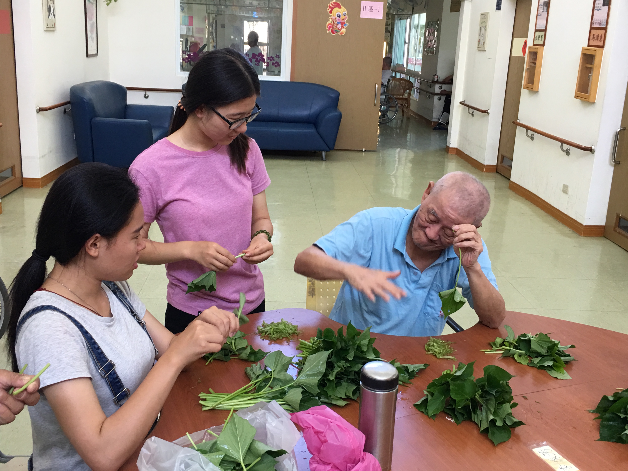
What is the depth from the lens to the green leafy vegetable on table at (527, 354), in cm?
186.3
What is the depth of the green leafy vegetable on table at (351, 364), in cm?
164.0
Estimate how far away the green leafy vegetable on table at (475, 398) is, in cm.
151.2
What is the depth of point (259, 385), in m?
1.524
